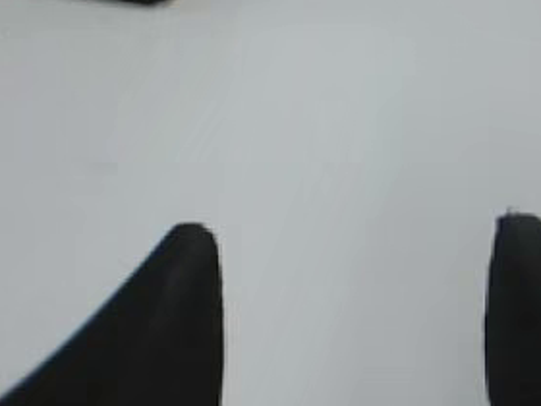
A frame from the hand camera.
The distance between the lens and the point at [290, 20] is 41 centimetres.
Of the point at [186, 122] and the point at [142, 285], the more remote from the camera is the point at [186, 122].
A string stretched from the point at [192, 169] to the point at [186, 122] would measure 2 centimetres.
